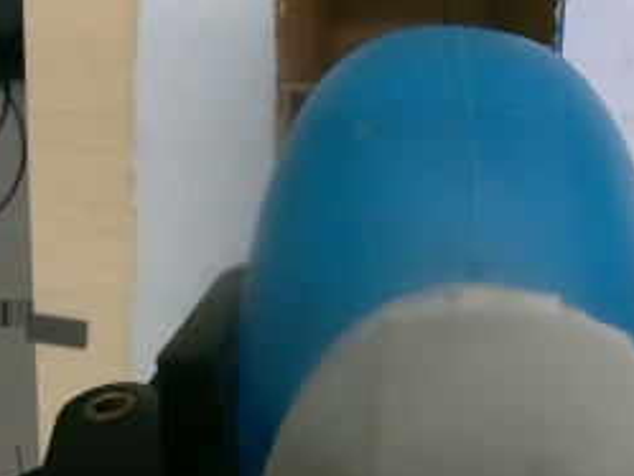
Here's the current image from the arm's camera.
Operator: Need depth of the surface at <299, 334> from the camera.
Robot: 0.081 meters.
Operator: depth check: the surface at <395, 212> vs the surface at <194, 16>, which is farther
Robot: The surface at <194, 16>.
Operator: Is it the surface at <8, 136> or the surface at <255, 352> that's closer to the camera?
Robot: The surface at <255, 352>.
Operator: Does the surface at <70, 245> lie beyond 0.7 meters of the camera?
Robot: No.
Operator: How far from the camera would you say the surface at <286, 271> is?
Robot: 0.085 meters.
